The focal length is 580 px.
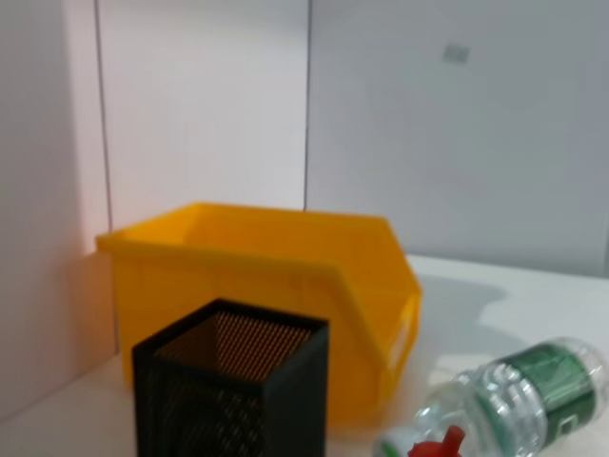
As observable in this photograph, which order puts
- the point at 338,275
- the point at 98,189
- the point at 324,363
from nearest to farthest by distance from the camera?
the point at 324,363 → the point at 338,275 → the point at 98,189

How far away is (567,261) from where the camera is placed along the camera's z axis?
0.761 metres

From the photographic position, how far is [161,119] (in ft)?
1.764

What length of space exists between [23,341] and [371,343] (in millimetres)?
252

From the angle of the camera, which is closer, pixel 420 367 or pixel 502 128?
pixel 420 367

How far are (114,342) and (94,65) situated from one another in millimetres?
236

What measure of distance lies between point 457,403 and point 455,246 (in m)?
0.482

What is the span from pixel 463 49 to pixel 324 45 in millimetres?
187

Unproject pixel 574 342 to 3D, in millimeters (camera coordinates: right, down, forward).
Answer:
(195, 79, 414)

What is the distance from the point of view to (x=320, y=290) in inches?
14.50

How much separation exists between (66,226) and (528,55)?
57.7cm

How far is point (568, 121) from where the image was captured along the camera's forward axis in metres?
0.722

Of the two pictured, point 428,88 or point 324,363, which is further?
point 428,88

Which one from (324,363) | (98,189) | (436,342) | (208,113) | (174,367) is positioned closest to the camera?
(174,367)

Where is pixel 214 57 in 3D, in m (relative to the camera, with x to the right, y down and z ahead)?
(-0.086, -0.180, 0.604)

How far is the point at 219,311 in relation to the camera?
13.07 inches

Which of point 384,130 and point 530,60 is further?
point 384,130

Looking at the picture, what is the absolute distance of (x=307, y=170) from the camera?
2.811ft

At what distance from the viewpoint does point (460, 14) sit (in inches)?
29.03

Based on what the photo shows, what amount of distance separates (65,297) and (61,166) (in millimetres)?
102

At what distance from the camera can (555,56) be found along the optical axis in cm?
71.1

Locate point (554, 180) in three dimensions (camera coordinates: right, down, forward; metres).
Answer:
(0.326, -0.065, 0.744)

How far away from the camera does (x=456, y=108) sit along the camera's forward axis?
0.765 m
